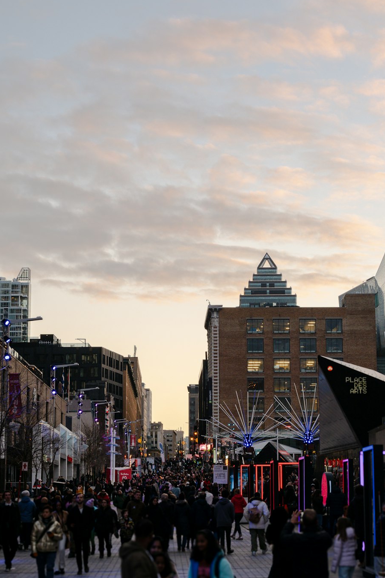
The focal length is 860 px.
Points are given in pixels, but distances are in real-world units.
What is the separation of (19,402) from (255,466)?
14.5 metres

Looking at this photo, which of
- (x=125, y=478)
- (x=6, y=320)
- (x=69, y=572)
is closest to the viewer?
(x=69, y=572)

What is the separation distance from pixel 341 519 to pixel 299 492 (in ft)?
57.8

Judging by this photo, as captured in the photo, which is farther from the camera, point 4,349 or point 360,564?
point 4,349

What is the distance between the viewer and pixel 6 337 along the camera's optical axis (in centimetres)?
3703

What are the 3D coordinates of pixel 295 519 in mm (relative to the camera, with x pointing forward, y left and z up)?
(14796, -1767, -3958)

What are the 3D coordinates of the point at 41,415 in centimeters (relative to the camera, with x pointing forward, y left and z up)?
(7580, 1331, -1109)

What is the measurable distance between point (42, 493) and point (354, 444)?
2021 cm

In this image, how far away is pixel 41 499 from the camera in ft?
71.1

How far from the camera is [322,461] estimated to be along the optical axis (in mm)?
56060

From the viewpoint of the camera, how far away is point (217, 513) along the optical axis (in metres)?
24.5

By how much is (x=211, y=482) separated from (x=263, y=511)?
115ft

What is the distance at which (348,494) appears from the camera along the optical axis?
26999mm

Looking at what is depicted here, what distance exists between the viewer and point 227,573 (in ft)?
31.0

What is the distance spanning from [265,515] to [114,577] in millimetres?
6049

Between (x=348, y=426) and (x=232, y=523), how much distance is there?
18418mm

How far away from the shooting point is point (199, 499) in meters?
25.0

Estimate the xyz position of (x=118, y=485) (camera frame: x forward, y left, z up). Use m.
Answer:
(41.15, 3.55, -9.39)

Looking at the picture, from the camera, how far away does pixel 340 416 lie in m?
42.7

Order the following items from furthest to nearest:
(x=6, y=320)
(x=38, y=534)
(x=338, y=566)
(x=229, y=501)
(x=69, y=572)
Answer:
(x=6, y=320)
(x=229, y=501)
(x=69, y=572)
(x=38, y=534)
(x=338, y=566)

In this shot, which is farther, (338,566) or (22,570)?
(22,570)

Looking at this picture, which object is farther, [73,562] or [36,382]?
[36,382]

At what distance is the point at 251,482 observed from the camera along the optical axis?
47.7 metres
